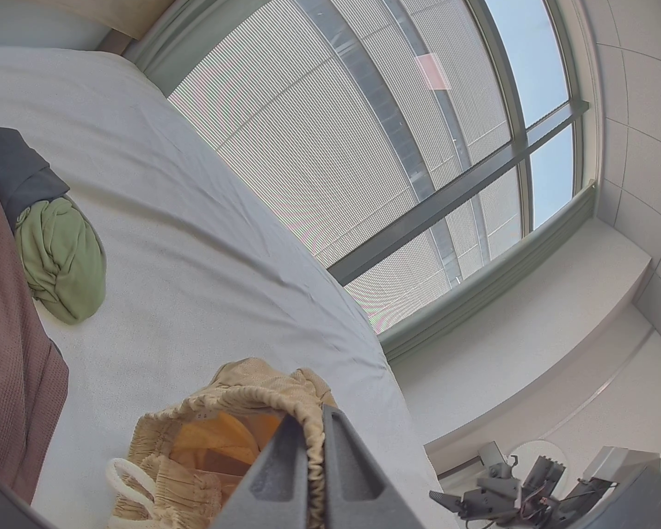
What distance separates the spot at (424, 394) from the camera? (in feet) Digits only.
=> 5.8
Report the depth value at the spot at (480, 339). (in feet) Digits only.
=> 5.9
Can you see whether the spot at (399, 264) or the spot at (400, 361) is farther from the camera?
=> spot at (400, 361)
